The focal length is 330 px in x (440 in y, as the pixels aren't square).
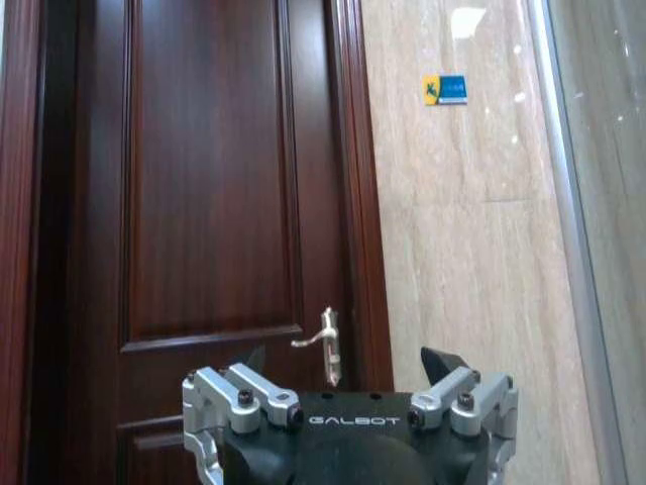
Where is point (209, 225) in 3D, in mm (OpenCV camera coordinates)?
(-313, -39, 853)

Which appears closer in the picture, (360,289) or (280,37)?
(360,289)

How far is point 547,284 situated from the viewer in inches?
33.13

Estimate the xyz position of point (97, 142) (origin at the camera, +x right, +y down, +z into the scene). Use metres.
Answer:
(-0.600, -0.199, 0.839)

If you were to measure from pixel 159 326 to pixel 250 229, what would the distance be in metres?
0.284

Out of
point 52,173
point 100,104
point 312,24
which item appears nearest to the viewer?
point 52,173

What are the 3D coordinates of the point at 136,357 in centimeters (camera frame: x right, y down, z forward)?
(-46.4, 20.1, 78.2)

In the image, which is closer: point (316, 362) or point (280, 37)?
point (316, 362)

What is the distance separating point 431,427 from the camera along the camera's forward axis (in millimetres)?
127

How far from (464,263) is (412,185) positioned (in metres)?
0.196

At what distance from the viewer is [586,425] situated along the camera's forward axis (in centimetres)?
79.7

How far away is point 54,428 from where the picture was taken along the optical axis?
70.2cm

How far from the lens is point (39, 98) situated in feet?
2.411

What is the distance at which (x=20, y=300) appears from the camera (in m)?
0.661

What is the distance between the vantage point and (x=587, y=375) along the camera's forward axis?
0.804 meters

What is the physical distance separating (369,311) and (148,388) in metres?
0.544

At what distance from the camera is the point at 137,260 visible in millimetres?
815

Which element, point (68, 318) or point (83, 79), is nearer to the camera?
point (68, 318)

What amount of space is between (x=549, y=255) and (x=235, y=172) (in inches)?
33.26

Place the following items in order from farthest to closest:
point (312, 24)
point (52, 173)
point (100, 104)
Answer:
point (312, 24) > point (100, 104) > point (52, 173)

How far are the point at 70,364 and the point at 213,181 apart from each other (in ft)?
1.519

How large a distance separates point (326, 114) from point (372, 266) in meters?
0.370

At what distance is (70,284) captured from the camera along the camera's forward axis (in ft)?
2.537
